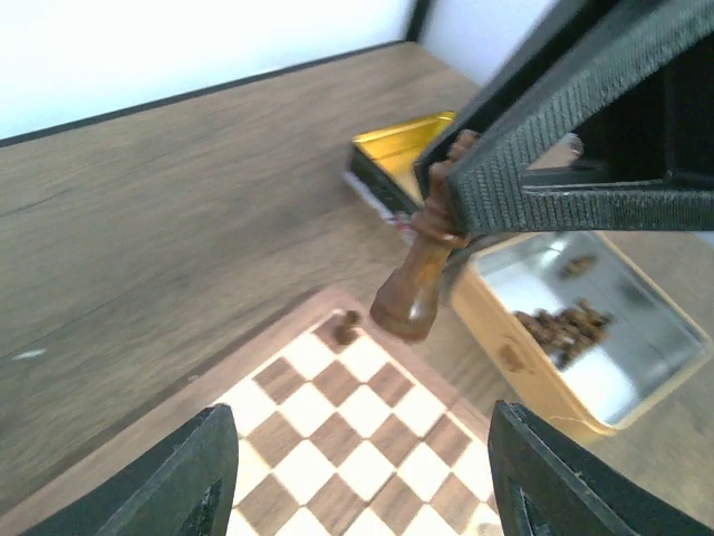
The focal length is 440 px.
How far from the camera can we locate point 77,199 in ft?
1.37

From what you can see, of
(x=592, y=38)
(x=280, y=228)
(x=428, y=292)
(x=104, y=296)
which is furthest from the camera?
(x=280, y=228)

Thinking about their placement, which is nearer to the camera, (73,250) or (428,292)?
(428,292)

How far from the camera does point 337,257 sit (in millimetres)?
444

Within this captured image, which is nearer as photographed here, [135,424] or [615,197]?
[615,197]

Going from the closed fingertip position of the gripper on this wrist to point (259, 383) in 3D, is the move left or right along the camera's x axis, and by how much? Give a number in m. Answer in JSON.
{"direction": "left", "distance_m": 0.076}

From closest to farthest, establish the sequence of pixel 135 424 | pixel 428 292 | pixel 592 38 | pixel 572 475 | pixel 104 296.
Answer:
1. pixel 572 475
2. pixel 592 38
3. pixel 428 292
4. pixel 135 424
5. pixel 104 296

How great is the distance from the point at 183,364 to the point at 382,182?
0.869ft

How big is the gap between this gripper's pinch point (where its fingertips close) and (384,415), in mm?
243

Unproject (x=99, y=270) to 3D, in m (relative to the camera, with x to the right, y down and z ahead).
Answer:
(-0.226, -0.001, 0.375)

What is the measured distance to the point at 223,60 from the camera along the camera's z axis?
59.4cm

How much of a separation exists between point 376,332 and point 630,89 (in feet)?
0.91

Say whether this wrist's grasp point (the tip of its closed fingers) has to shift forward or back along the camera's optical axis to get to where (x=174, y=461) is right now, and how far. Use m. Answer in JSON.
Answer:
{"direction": "back", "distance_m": 0.028}

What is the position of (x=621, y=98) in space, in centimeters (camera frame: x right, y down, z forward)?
(7.4, -4.9, 12.3)

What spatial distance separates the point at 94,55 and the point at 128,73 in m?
0.04

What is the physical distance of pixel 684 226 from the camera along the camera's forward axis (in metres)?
0.10

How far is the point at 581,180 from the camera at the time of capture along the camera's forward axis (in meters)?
0.12

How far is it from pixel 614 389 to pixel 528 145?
1.343 ft

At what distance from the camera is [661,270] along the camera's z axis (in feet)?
1.81

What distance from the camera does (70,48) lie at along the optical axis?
45.3 centimetres

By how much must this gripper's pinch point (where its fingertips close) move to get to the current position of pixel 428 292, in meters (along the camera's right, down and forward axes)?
(0.017, -0.029, 0.022)

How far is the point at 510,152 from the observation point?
95 mm

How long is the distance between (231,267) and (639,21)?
0.37 meters

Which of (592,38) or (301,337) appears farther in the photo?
(301,337)

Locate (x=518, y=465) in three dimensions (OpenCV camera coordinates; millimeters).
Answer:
(28, 35, 79)

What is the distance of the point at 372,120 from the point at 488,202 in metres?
0.55

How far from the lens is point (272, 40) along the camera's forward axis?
0.63 metres
